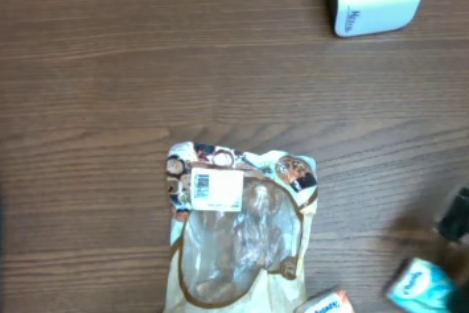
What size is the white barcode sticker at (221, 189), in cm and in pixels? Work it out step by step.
Physical size: about 4.7 cm
Endpoints: (192, 189), (242, 189)
Size in the image = 242 - 192 = 50 px
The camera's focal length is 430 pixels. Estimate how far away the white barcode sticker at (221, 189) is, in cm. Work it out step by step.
Depth = focal length * physical size / size in the image = 430 * 4.7 / 50 = 40.4 cm
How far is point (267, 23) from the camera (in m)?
0.473
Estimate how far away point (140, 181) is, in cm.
43.8
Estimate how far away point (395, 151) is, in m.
0.463
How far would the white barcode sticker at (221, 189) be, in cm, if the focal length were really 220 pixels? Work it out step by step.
Depth = focal length * physical size / size in the image = 220 * 4.7 / 50 = 20.7 cm
